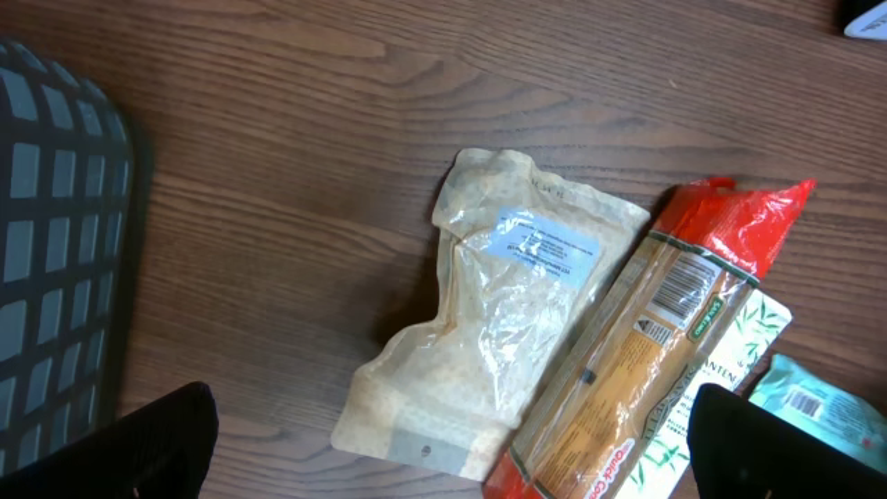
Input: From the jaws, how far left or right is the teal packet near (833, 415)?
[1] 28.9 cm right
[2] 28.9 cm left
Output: 1
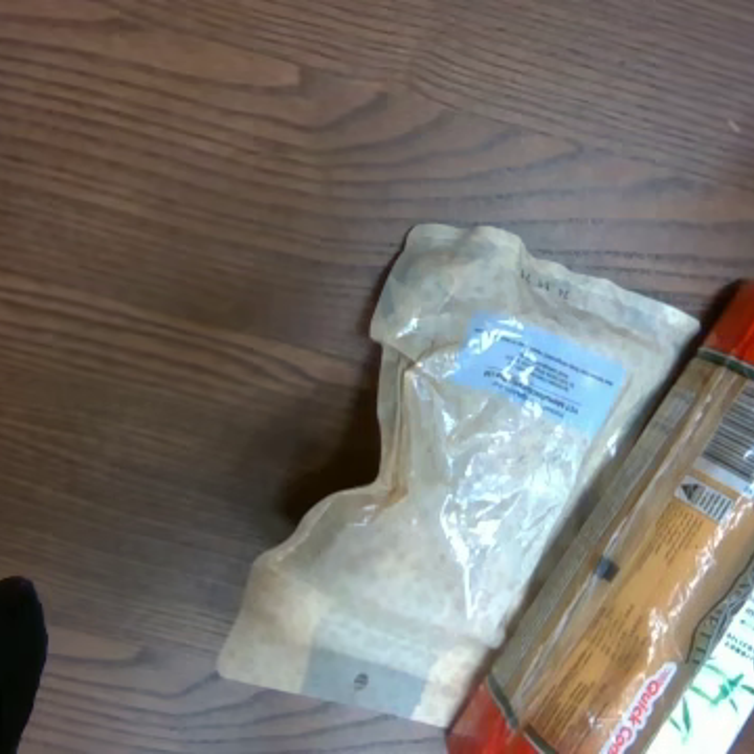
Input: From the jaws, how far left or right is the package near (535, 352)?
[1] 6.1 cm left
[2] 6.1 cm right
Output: 2
